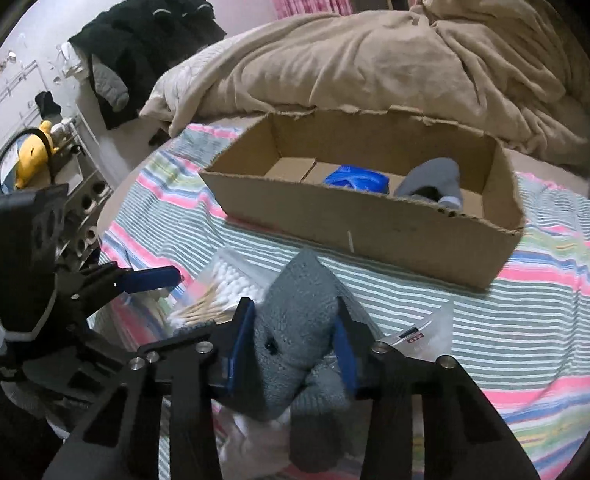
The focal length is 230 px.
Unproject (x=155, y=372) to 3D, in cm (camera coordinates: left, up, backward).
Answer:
(4.9, -4.7, -6.2)

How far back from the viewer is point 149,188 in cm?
33.5

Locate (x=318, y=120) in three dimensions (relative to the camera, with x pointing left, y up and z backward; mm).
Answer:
(-26, 129, -229)

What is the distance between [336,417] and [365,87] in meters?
0.465

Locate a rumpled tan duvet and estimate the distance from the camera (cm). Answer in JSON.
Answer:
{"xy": [370, 62], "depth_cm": 31.7}

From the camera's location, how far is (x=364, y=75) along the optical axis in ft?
1.102

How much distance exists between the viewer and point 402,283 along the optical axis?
0.489 ft

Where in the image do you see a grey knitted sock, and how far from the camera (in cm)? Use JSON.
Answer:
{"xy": [295, 335], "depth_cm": 9.9}

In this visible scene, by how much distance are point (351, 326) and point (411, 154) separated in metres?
0.184

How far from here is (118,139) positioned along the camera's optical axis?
3.882 feet

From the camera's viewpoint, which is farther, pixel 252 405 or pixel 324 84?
pixel 324 84

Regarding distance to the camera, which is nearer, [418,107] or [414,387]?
[414,387]

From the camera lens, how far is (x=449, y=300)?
13.0cm

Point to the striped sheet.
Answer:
(484, 328)

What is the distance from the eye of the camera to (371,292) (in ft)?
0.500

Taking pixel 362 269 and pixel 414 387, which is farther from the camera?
pixel 362 269

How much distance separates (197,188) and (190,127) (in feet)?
0.518

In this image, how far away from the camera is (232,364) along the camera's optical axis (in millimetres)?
69

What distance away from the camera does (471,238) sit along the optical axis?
0.328 feet

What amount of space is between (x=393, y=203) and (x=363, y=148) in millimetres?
135
